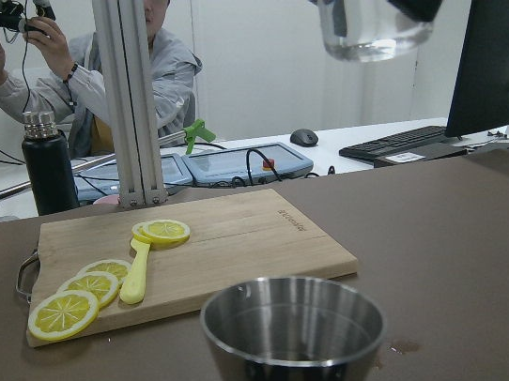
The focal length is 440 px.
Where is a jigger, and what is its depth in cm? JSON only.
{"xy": [294, 342], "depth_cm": 13.9}
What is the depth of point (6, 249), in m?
0.547
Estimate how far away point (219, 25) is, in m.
2.441
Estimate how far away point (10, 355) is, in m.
0.371
